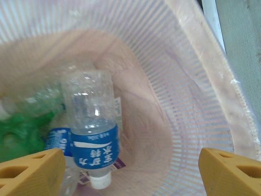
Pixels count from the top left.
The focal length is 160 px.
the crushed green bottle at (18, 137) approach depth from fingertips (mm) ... 91
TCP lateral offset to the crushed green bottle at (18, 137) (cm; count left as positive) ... 14
